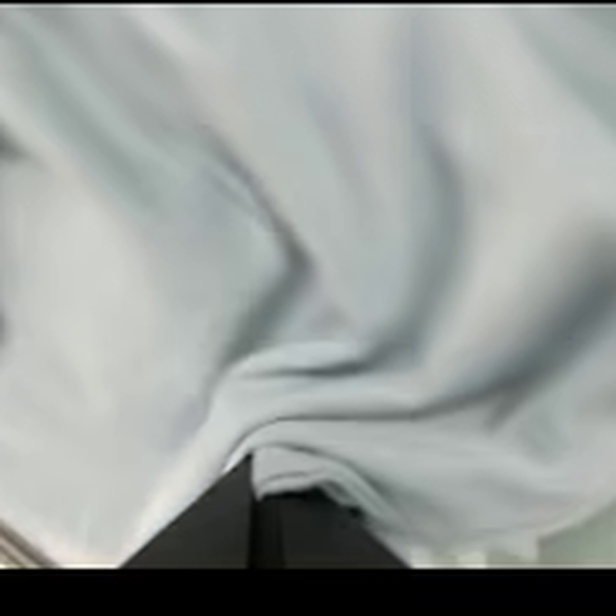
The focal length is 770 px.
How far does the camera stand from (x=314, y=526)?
0.483 ft

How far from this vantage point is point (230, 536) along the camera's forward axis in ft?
0.46

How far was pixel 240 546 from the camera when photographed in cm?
14.1

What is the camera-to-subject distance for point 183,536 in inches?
5.50

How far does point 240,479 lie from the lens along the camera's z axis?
173mm
